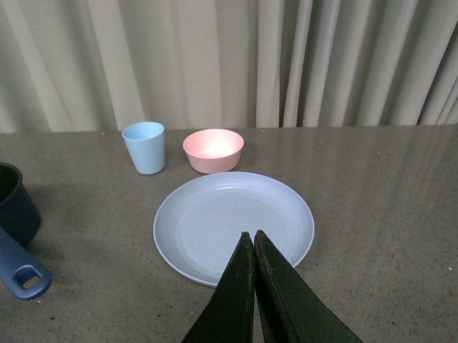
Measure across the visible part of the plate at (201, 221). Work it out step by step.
Physical size ≈ 22.1 cm
Edges: (156, 244), (308, 206)
Size in pixels = √((308 - 156)² + (244 - 206)²) = 157 px
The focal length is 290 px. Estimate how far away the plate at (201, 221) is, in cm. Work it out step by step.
Distance = focal length × physical size / size in pixels = 290 × 22.1 / 157 = 40.8 cm
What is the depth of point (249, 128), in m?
0.72
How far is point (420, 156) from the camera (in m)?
0.59
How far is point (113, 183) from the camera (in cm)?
53.0
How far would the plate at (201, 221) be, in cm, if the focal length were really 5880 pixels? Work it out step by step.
Distance = focal length × physical size / size in pixels = 5880 × 22.1 / 157 = 827.7 cm
